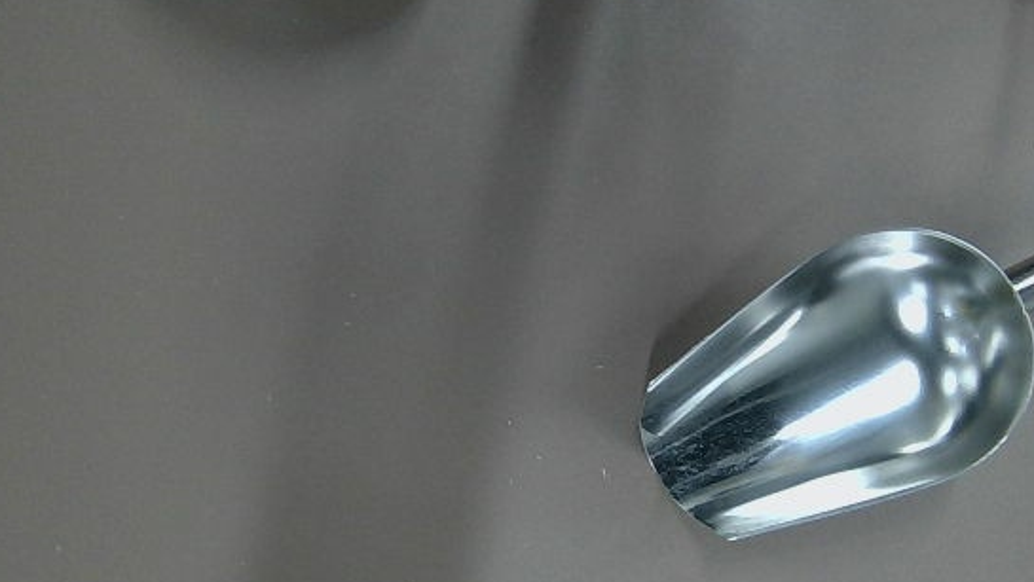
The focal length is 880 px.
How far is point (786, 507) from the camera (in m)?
0.351
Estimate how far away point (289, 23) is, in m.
0.359
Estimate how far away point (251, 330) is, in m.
0.358
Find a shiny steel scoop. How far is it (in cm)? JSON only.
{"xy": [841, 389], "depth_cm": 34.3}
